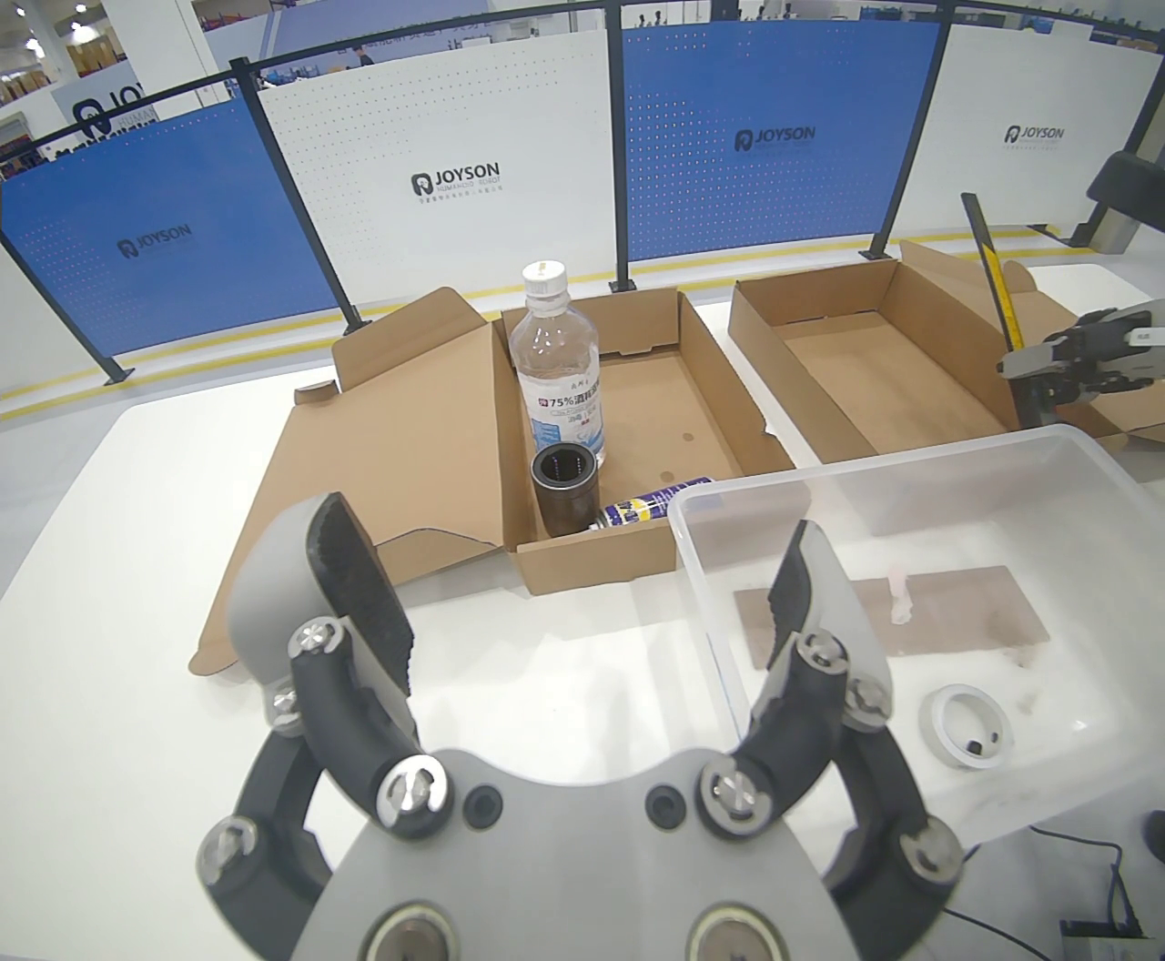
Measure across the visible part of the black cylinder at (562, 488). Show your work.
True span ≈ 4.7 cm
Edge pixels: (535, 494), (598, 482)
Span in the image = √((598 - 535)² + (494 - 482)²) = 64 px
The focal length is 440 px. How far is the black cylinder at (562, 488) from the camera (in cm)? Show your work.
Depth = focal length × true span / span in the image = 440 × 4.7 / 64 = 32.3 cm
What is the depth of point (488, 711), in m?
0.292
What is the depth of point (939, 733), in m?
0.252
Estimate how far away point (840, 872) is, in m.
0.068
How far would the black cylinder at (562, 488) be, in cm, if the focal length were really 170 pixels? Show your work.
Depth = focal length × true span / span in the image = 170 × 4.7 / 64 = 12.5 cm
